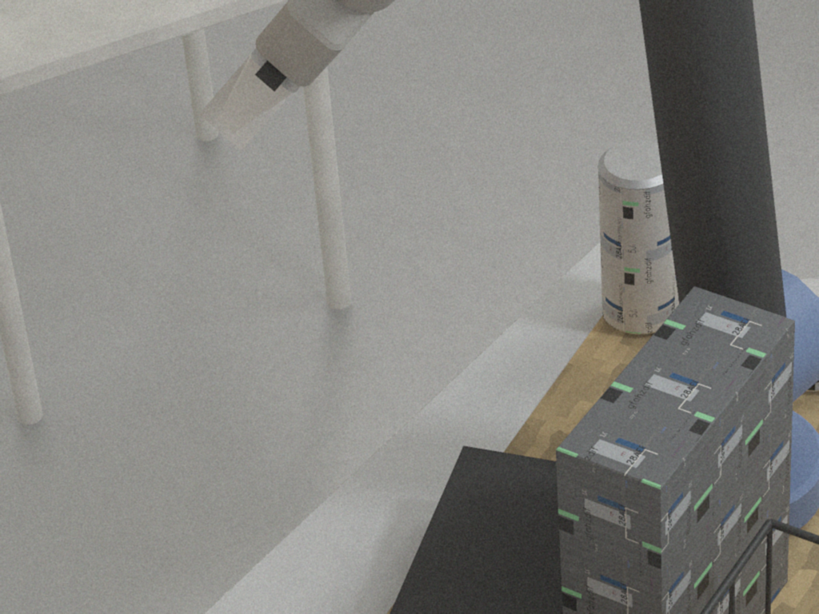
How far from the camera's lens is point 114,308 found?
3230mm

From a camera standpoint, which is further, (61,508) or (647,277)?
(61,508)

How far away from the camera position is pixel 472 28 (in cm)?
362.2

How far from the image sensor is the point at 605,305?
6.319ft

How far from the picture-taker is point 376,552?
5.856 ft

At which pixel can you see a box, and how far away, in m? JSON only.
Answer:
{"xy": [682, 468], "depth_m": 1.521}

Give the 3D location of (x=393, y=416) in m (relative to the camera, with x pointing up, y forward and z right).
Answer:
(-0.120, 3.054, -0.017)

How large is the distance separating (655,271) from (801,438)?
17.1 cm

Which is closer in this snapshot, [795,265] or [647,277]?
[647,277]

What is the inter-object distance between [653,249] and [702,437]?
0.361 meters

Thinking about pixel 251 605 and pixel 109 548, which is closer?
pixel 251 605

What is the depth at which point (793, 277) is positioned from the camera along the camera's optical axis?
1.725 m

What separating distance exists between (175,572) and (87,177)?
707 millimetres

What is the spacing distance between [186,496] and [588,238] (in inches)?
23.72

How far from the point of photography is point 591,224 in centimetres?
329.2

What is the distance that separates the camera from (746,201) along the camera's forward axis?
163.4cm

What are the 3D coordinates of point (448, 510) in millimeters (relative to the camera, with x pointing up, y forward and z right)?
(-126, 1735, 24)

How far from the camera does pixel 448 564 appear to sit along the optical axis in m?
1.699
